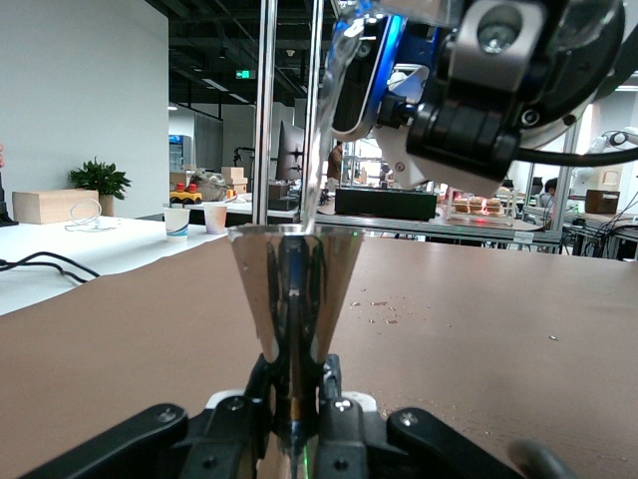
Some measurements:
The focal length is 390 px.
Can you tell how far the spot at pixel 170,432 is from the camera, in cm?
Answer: 10.6 centimeters.
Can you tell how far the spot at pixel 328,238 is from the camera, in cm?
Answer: 10.7 centimeters.
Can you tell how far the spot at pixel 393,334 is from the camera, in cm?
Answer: 48.8 centimeters.
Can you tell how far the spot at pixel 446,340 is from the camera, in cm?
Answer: 48.1 centimeters.
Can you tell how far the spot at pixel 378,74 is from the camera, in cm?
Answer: 21.7 centimeters.
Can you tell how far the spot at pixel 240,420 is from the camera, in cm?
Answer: 11.0 centimeters.
